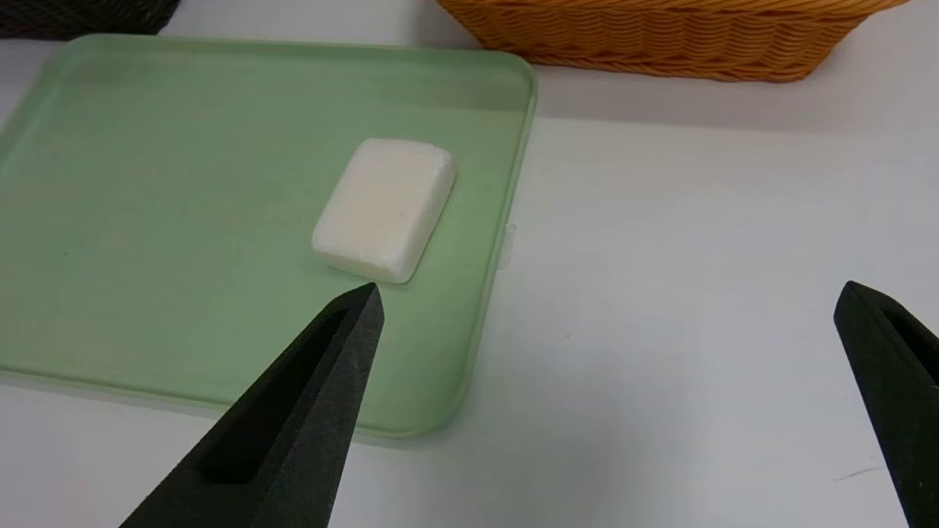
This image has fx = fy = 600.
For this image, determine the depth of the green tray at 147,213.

Approx. 392 millimetres

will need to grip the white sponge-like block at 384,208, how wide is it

Approx. 62 millimetres

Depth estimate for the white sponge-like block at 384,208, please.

Approx. 341 millimetres

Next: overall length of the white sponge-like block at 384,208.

Approx. 88 millimetres

